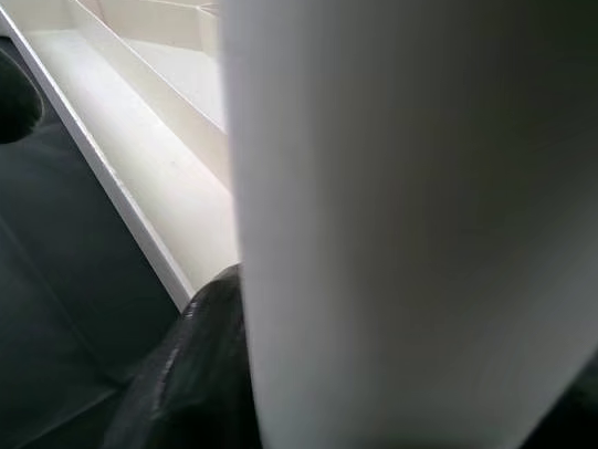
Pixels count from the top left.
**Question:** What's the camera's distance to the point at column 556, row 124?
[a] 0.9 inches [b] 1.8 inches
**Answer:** [b]

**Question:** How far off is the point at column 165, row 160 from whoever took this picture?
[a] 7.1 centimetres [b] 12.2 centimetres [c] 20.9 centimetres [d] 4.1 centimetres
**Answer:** [c]

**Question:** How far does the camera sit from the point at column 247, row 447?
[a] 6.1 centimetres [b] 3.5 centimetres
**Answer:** [a]

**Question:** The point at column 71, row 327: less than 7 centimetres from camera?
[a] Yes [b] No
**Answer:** [b]

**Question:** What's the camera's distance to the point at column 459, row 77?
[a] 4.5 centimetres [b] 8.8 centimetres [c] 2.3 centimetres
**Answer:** [a]

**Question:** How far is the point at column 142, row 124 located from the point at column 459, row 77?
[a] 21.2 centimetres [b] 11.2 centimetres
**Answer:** [a]

